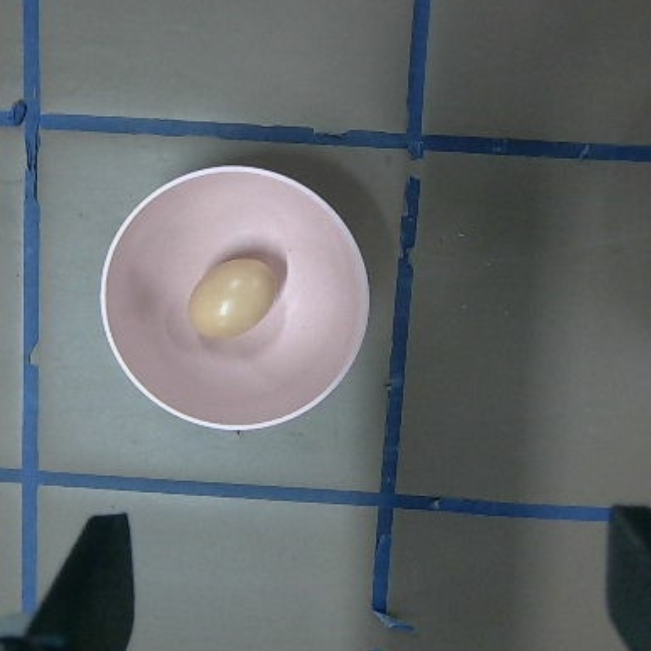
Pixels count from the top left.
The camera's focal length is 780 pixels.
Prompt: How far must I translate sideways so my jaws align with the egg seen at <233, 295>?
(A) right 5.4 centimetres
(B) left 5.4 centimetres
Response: B

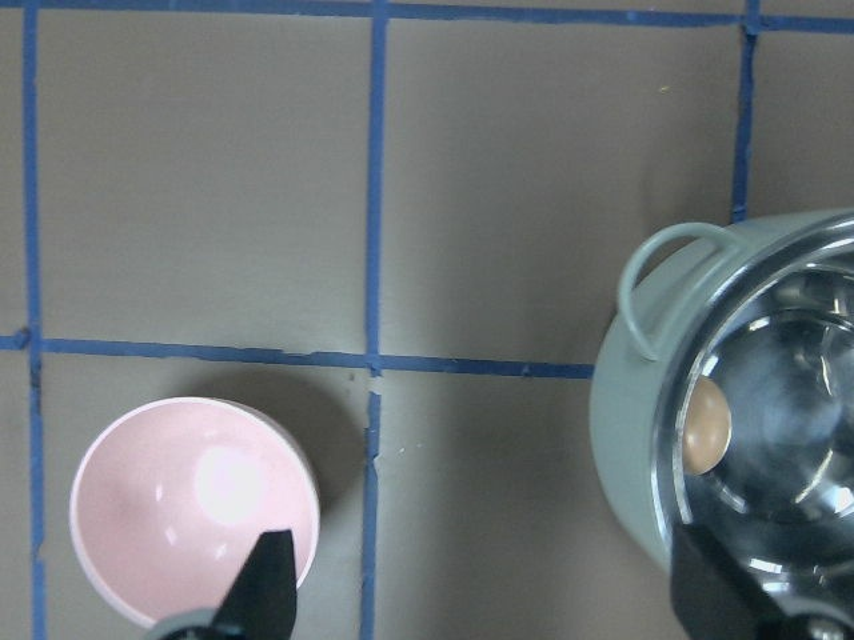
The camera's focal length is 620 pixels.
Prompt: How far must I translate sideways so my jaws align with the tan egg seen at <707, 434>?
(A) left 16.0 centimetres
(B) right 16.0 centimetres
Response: B

